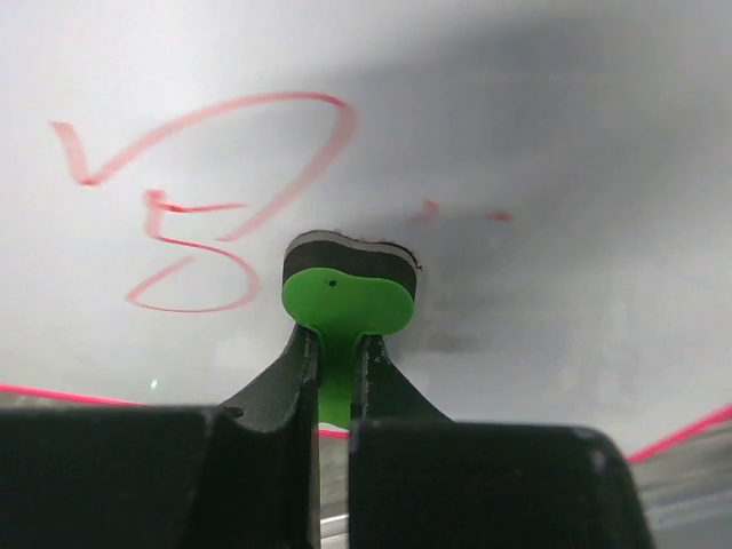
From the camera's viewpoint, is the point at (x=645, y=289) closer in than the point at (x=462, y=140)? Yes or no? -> no
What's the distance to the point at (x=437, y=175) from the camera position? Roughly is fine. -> It's 12 cm away.
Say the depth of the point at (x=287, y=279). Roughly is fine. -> 12 cm or so.
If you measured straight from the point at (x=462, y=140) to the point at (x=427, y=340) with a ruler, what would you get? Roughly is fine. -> That's roughly 7 cm.
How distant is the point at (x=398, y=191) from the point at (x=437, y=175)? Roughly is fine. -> roughly 1 cm
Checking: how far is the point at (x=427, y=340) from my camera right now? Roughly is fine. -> It's about 16 cm away.
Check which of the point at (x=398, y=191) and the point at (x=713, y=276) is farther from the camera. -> The point at (x=713, y=276), it's more distant.
